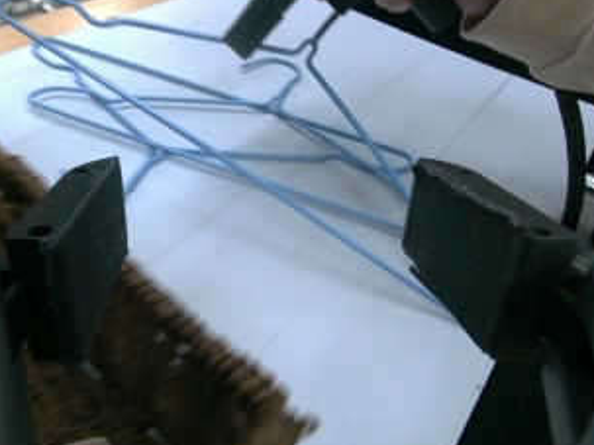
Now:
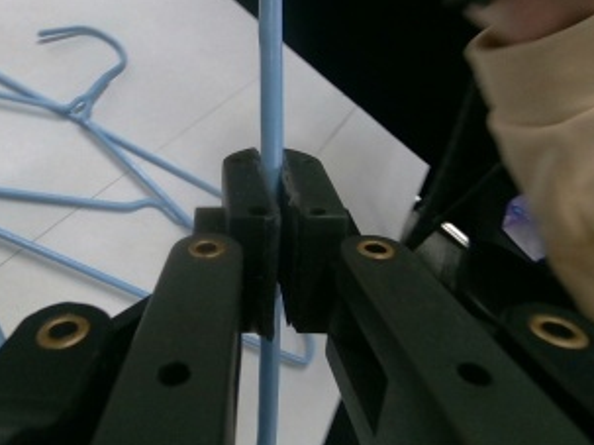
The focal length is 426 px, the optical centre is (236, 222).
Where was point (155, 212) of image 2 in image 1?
[338, 161]
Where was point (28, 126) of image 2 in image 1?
[245, 118]
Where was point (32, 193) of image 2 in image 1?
[255, 153]
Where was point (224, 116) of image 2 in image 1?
[383, 98]
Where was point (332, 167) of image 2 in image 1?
[492, 123]
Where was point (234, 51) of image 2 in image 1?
[384, 55]
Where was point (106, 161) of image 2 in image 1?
[299, 134]
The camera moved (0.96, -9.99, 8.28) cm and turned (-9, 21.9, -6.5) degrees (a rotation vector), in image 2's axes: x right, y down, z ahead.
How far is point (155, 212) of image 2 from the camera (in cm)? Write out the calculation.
In image 1: (338, 161)
Lens distortion: small
Corrected for the turn = (338, 161) rotated by (9, -21.9, 6.5) degrees = (184, 95)
Parallax in y = 95 − 212 = -117 px
Pixels from centre = 95 − 222 = -127 px
Depth = (focal length × move down − pixels from centre × move ahead) ÷ parallax = (426 × (-9.99) − (-127) × 8.28) ÷ (-117) = (-4255.74 − (-1051.56)) ÷ (-117) = -3204.18 ÷ (-117) = 27.4 cm
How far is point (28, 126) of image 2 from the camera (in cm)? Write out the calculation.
In image 1: (245, 118)
Lens distortion: small
Corrected for the turn = (245, 118) rotated by (9, -21.9, 6.5) degrees = (89, 25)
Parallax in y = 25 − 126 = -101 px
Pixels from centre = 25 − 222 = -197 px
Depth = (focal length × move down − pixels from centre × move ahead) ÷ parallax = (426 × (-9.99) − (-197) × 8.28) ÷ (-101) = (-4255.74 − (-1631.16)) ÷ (-101) = -2624.58 ÷ (-101) = 26.0 cm
